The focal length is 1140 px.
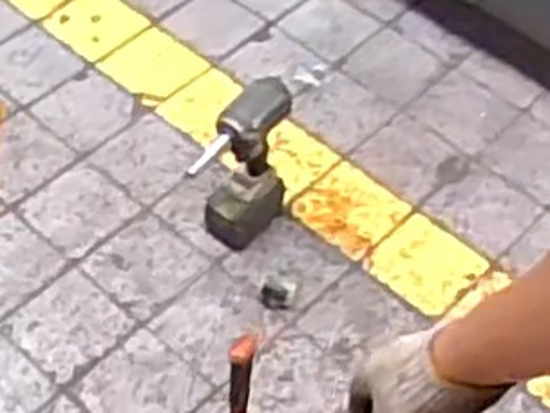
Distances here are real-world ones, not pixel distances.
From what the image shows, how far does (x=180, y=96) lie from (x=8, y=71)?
1.002 ft

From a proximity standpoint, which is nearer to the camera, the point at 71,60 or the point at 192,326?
the point at 192,326

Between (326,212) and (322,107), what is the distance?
0.751ft

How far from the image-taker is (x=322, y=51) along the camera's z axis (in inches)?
81.65

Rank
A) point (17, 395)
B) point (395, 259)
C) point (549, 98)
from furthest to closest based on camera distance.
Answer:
point (549, 98) → point (395, 259) → point (17, 395)

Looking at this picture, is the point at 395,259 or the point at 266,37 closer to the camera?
the point at 395,259

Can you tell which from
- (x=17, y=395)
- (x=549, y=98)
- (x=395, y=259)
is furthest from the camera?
(x=549, y=98)

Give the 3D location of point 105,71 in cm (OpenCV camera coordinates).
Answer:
(-30.2, -24.0, 201.4)

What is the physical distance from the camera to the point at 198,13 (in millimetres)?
2107

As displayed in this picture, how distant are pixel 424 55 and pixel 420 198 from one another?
13.01 inches

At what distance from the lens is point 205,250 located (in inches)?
69.98

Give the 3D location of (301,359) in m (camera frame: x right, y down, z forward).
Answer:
(0.038, 0.222, 1.669)

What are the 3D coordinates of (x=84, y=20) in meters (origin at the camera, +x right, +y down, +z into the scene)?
(-0.354, -0.344, 2.088)

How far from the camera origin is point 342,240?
181.4 centimetres

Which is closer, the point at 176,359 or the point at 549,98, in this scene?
the point at 176,359

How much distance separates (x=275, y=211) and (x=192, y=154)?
20.0 cm

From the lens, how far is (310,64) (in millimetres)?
2037

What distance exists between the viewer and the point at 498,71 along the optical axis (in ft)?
6.751

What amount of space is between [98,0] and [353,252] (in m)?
0.721

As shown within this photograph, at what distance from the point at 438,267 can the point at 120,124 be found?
0.589m

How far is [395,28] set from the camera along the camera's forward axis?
210.9cm

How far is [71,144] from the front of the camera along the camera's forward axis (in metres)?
1.901

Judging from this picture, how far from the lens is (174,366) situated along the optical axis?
1.654 meters
